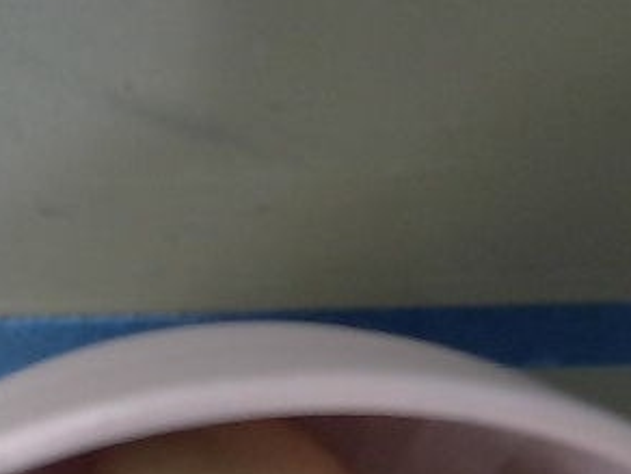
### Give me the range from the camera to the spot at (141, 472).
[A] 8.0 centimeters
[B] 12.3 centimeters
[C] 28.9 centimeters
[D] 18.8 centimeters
B

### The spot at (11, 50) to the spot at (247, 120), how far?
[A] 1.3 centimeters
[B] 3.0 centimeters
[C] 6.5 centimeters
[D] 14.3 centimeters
B

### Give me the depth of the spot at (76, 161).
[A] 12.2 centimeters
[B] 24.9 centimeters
A

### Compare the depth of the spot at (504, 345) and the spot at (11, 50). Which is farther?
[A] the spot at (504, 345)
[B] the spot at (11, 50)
A

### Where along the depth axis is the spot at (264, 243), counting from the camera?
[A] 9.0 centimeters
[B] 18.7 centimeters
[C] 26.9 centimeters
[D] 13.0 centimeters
D

